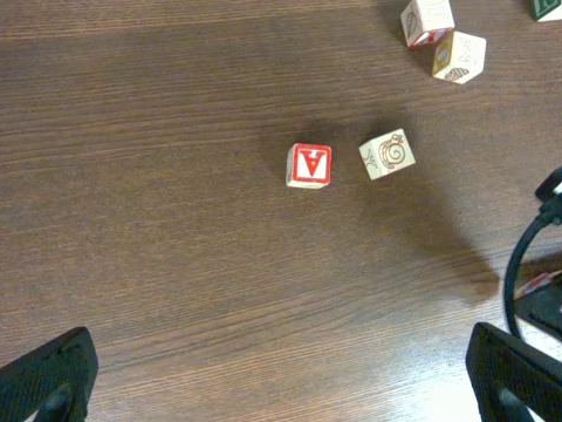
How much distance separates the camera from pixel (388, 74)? Pixel (388, 74) sits about 34.0cm away.
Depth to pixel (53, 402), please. It's 8.2cm away.
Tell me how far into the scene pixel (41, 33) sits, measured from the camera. The depth is 30.0cm.
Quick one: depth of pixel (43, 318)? The depth is 28.7cm.
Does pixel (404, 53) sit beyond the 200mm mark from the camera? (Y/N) Y
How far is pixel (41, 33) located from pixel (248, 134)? Approximately 18.1cm.
